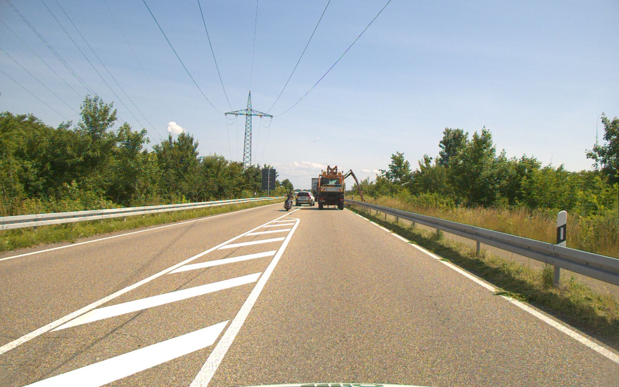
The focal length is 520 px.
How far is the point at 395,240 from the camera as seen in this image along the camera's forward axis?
16.7 m

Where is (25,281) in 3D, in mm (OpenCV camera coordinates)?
(-4721, 1422, 8493)

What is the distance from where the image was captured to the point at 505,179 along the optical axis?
39854 millimetres

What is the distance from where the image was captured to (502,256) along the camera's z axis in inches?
499

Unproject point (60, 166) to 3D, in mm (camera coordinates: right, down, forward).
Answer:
(-13301, -1194, 27246)

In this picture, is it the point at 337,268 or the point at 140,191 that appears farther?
the point at 140,191

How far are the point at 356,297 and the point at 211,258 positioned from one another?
5110mm

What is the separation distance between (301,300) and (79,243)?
9.21 m

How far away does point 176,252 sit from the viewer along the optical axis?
12842 mm

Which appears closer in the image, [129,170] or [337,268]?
[337,268]

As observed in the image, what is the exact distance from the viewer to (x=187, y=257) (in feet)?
38.7

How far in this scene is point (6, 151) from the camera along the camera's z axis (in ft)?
72.4

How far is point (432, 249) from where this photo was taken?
14.0m

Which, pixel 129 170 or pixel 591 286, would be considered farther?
pixel 129 170

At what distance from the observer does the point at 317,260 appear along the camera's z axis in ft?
38.2

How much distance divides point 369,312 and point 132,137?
31.4 meters

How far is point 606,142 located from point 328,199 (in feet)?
76.2

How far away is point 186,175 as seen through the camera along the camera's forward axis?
177 ft

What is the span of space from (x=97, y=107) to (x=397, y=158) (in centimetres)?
4641

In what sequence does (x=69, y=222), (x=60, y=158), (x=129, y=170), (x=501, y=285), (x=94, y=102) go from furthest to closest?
(x=129, y=170) → (x=94, y=102) → (x=60, y=158) → (x=69, y=222) → (x=501, y=285)

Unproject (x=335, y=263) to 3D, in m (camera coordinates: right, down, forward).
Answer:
(0.45, 1.49, 11.11)

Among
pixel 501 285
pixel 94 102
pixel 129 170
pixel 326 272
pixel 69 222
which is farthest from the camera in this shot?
pixel 129 170

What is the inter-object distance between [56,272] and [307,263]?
482cm
